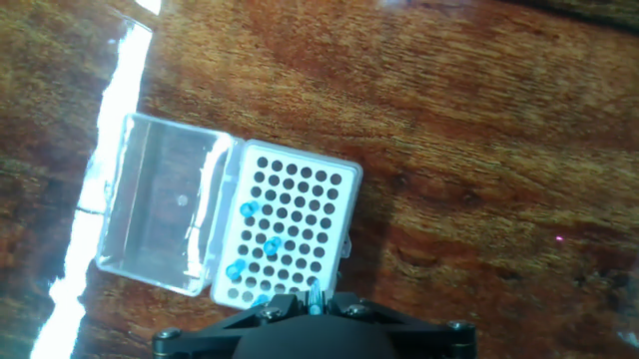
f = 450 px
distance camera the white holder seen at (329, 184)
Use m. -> about 0.312 m
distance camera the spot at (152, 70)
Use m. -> about 0.370 m
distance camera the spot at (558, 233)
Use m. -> about 0.364 m
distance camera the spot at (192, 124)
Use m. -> about 0.371 m
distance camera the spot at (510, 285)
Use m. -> about 0.368 m
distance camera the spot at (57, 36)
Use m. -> about 0.372 m
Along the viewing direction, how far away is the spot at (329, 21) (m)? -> about 0.363 m
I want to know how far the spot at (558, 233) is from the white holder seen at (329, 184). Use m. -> about 0.196 m
